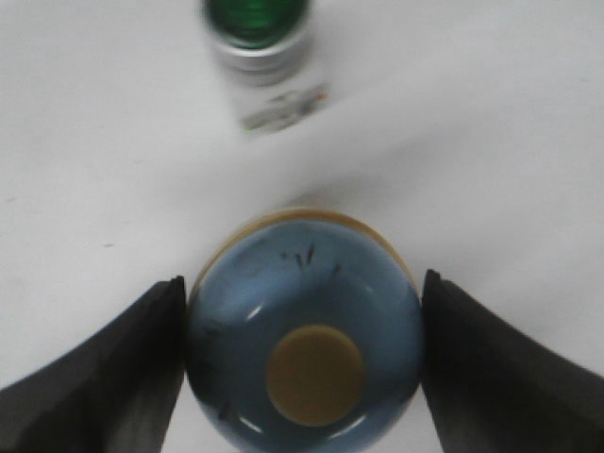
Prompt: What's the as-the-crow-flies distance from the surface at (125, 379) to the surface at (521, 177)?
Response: Around 16.3 centimetres.

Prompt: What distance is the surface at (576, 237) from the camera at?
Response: Around 18.5 centimetres.

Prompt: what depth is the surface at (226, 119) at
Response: Around 18.3 centimetres.

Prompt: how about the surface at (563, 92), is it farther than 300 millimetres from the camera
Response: No.

